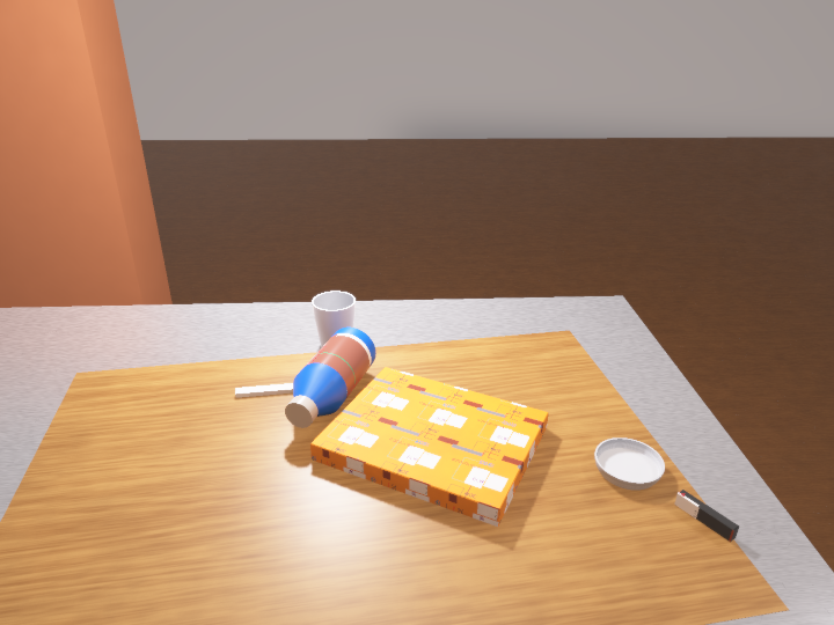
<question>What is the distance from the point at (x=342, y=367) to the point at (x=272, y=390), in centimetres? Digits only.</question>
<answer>9.4</answer>
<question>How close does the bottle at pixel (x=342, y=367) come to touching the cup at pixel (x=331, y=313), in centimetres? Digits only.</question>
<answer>2.3</answer>
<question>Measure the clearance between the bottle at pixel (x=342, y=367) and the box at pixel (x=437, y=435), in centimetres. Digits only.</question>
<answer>0.7</answer>
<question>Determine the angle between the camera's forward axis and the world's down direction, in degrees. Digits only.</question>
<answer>62</answer>
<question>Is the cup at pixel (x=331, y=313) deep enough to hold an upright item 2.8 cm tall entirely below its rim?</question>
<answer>Yes.</answer>
